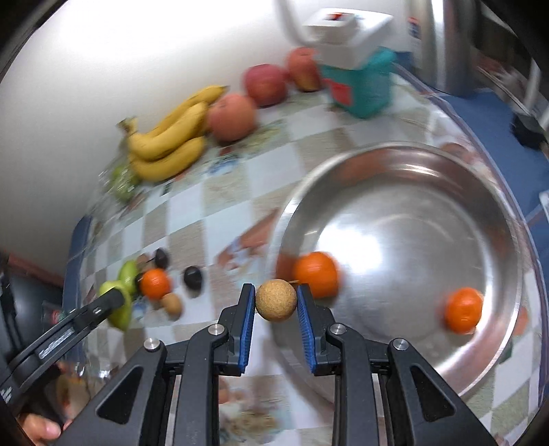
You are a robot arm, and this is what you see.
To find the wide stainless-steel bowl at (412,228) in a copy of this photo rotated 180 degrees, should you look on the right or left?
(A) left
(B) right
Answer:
A
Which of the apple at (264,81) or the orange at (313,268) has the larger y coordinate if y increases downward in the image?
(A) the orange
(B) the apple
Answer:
A
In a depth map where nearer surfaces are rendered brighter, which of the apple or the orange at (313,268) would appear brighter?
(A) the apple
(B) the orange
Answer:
B
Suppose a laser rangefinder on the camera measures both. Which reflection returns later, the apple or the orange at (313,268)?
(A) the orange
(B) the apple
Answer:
B
